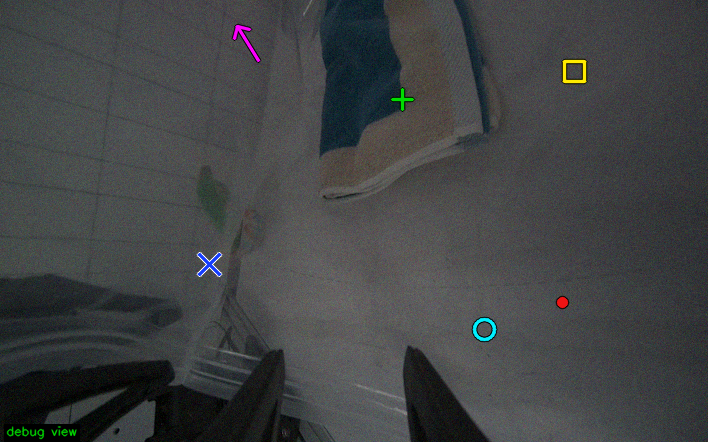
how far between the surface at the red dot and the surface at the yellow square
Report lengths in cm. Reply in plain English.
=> Close to 13.3 centimetres.
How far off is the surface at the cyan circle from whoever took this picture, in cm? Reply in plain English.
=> It's 17.7 centimetres away.
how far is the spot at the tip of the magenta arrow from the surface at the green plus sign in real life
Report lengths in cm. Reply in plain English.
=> Roughly 56.1 centimetres.
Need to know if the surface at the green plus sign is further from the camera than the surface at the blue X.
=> no
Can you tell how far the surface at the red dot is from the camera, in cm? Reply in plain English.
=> About 14.6 centimetres.
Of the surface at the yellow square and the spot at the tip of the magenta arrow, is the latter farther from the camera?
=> yes
